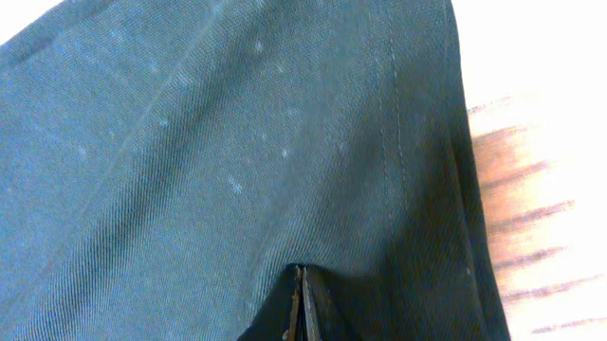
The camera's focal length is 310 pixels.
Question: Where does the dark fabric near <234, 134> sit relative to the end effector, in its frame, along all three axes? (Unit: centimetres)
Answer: left 2.2, then up 3.9, then forward 2.6

